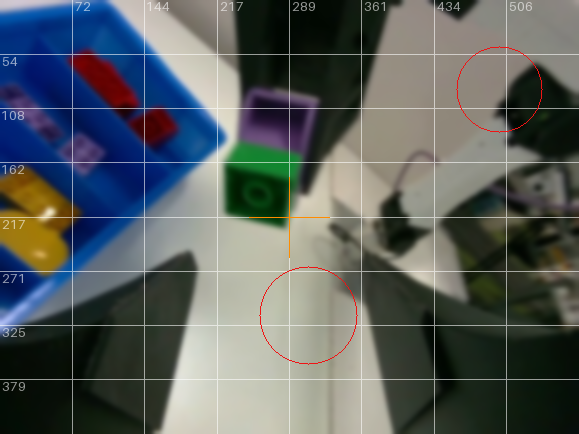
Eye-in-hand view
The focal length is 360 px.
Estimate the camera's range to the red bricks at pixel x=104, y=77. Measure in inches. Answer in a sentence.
It's 15.1 inches away.
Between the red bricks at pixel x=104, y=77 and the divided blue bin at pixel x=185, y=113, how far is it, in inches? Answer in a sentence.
It comes to 3.6 inches.
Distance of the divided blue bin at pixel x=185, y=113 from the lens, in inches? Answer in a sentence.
It's about 16.9 inches away.
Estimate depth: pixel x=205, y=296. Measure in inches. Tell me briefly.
Roughly 16.6 inches from the viewpoint.
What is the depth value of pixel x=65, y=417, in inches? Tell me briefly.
2.7 inches, roughly.
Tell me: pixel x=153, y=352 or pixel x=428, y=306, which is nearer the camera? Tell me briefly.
Pixel x=428, y=306, by the look of it.
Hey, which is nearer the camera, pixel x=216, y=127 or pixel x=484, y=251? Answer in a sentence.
Pixel x=216, y=127 is in front.
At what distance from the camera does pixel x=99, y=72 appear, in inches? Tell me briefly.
Depth: 15.3 inches.
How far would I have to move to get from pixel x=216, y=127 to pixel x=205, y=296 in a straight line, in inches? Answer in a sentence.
They're about 8.0 inches apart.
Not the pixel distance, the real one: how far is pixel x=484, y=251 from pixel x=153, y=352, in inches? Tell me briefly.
roughly 184.9 inches
